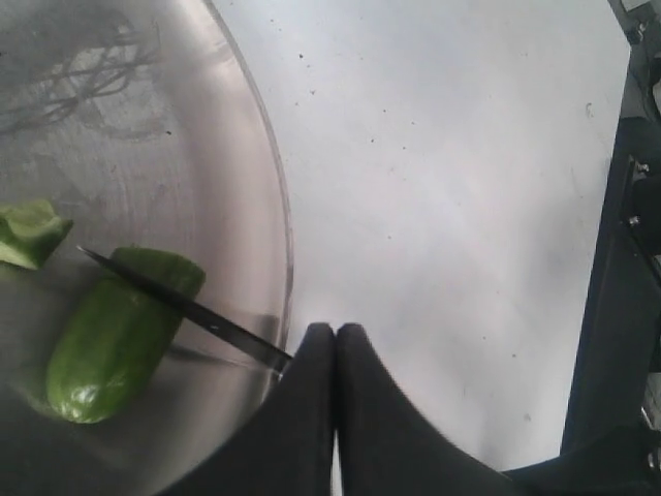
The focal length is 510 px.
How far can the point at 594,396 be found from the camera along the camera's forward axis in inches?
12.43

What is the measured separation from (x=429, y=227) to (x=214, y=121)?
12.4cm

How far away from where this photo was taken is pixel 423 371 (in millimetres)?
230

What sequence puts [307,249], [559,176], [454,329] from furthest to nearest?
1. [559,176]
2. [454,329]
3. [307,249]

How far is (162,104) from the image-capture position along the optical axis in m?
0.180

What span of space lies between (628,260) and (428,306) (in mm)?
244

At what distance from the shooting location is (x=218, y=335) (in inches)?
6.65

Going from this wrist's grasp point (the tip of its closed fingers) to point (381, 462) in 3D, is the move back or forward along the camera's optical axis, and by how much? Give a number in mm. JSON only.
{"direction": "back", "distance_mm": 54}

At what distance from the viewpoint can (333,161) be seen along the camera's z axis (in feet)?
0.751

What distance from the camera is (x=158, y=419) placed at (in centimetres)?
15.3

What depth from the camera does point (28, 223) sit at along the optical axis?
0.433 ft

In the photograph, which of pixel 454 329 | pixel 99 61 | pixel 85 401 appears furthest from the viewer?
pixel 454 329

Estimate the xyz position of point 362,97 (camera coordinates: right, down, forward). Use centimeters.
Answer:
(1.7, -6.3, 25.4)

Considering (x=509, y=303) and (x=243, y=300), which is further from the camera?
(x=509, y=303)

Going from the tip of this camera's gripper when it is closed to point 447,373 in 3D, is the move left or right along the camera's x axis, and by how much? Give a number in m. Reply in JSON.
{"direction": "right", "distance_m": 0.054}

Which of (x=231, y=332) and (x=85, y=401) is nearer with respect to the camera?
(x=85, y=401)

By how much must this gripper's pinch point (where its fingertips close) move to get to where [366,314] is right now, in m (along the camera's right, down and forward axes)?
(0.014, 0.007, 0.098)

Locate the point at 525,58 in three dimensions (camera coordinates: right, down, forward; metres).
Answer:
(0.148, -0.125, 0.386)

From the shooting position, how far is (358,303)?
8.50 inches

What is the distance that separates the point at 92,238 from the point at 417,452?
0.400 ft

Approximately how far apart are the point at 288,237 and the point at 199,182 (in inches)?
1.61

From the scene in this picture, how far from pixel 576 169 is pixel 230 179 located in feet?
0.994

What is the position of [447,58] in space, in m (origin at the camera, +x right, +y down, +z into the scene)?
(0.074, -0.103, 0.316)

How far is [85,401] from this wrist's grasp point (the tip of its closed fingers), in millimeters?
63

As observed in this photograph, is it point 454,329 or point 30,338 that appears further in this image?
point 454,329

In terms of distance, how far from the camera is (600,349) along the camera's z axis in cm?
33.6

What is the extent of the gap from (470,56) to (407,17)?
2.35 inches
